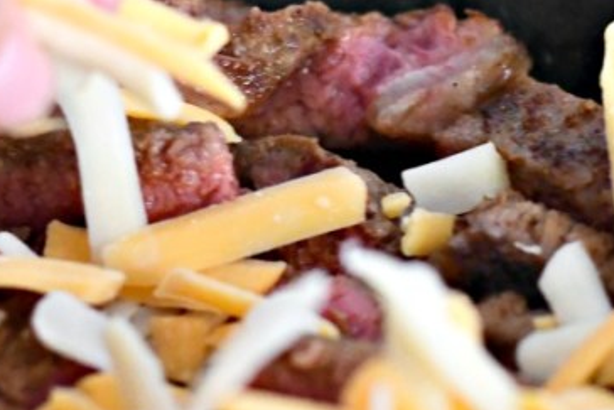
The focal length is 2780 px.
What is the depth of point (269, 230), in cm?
40.7
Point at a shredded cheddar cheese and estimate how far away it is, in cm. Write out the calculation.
Pixel: (240, 228)
Edge pixels: (108, 265), (365, 189)
Size in pixels = √((365 - 108)² + (265 - 189)²) = 268 px
Physical size ≈ 3.9 cm
Depth = focal length · physical size / size in pixels = 2780 · 3.9 / 268 = 40.5 cm
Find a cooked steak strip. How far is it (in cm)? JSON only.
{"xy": [550, 137], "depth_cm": 44.0}
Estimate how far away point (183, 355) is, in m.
0.39
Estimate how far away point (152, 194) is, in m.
0.42
